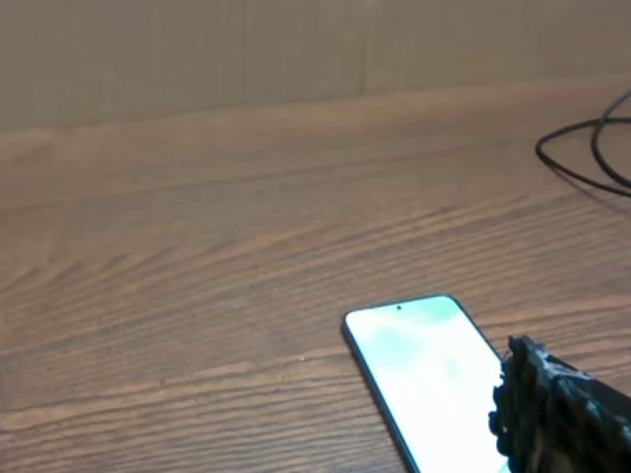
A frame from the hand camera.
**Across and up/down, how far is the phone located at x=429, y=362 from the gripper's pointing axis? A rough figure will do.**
You'd move 4in right and 6in down.

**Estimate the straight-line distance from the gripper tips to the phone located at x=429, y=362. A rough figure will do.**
I'd put it at 9in.

